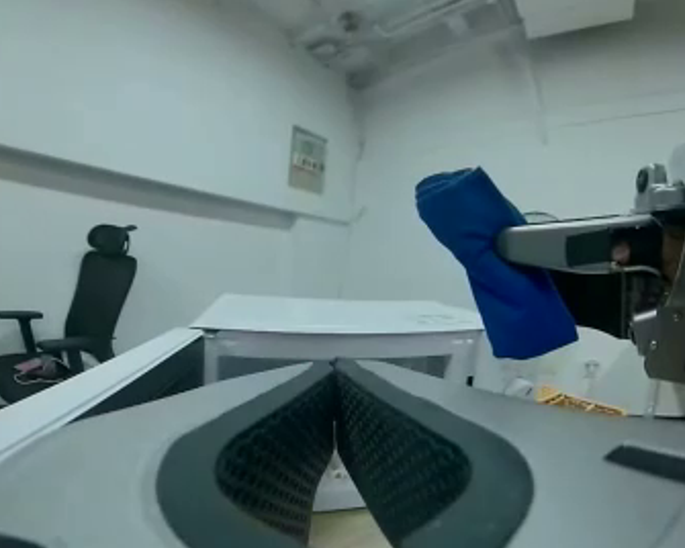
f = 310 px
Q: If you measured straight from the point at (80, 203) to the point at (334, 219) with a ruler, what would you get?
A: 2.09 metres
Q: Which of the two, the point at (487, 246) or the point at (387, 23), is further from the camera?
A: The point at (387, 23)
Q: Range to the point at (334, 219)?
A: 2.92 metres
